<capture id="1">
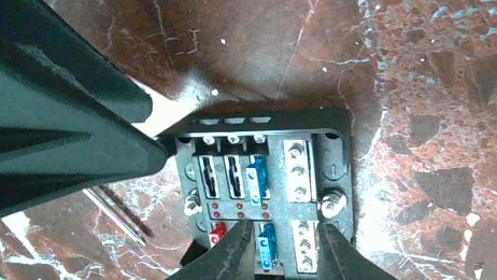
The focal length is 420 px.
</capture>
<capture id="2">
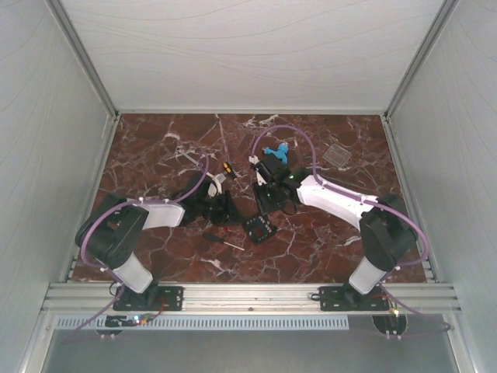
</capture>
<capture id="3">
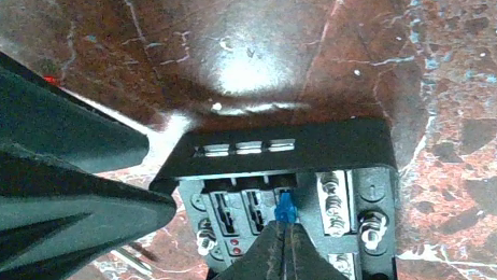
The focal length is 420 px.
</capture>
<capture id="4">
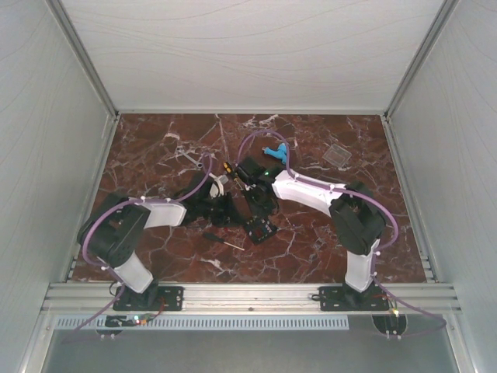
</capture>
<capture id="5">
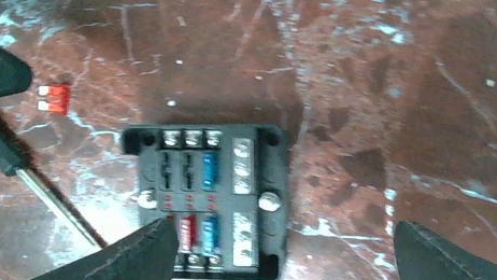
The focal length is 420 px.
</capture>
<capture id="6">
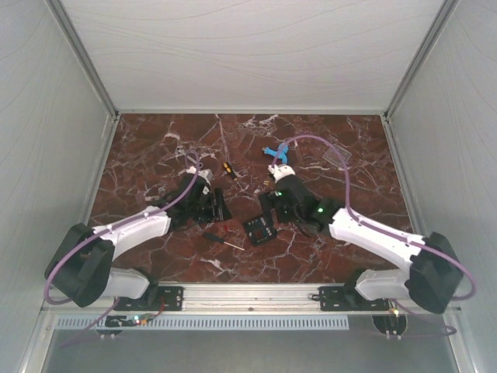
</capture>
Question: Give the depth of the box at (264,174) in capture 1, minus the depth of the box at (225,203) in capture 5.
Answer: -4.1 centimeters

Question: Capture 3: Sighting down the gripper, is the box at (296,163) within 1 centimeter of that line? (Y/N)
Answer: N

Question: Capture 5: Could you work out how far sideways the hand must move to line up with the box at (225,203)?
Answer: left 2.8 centimeters

